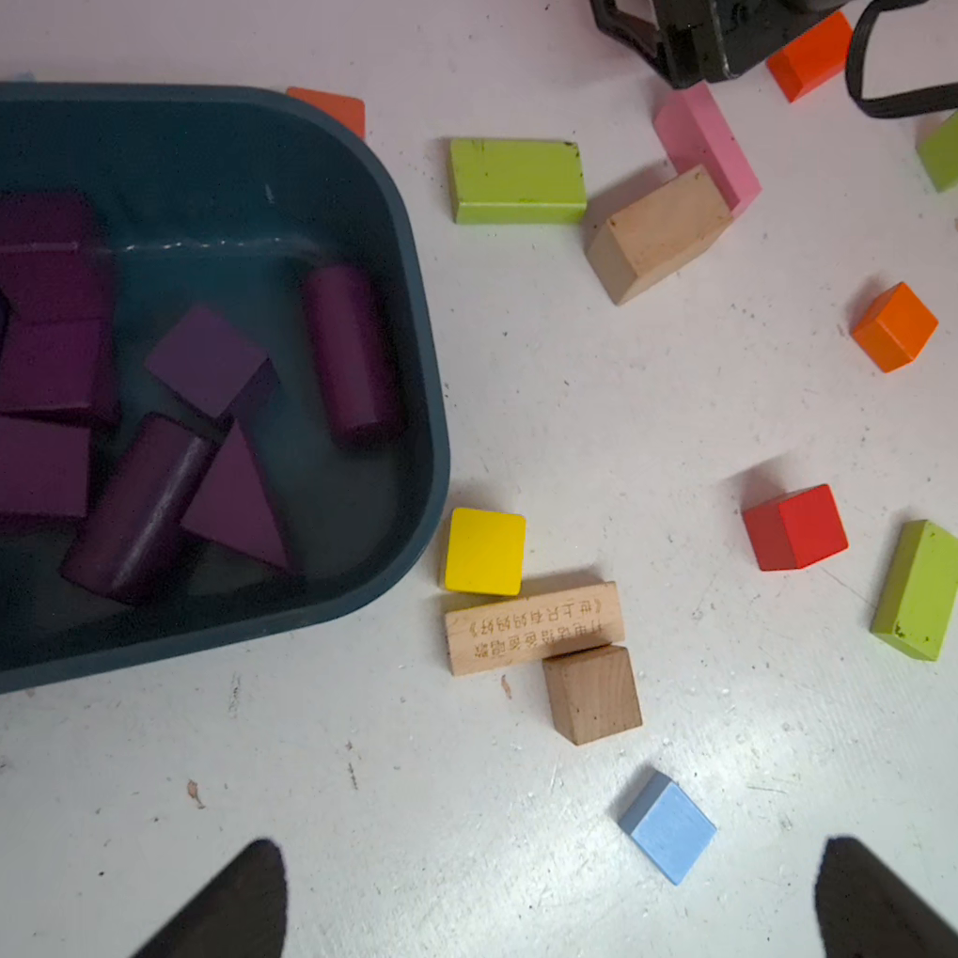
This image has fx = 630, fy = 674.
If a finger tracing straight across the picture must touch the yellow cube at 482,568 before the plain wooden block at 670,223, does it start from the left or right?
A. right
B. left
B

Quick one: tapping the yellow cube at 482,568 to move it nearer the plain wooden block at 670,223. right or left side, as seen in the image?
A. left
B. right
A

